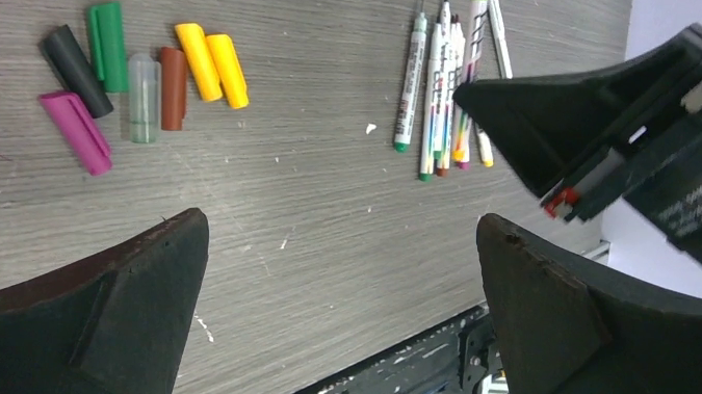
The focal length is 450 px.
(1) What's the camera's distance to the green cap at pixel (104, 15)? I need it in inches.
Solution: roughly 8 inches
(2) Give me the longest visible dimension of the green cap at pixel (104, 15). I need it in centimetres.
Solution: roughly 4 centimetres
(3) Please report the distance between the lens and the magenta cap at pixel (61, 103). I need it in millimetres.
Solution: roughly 195 millimetres
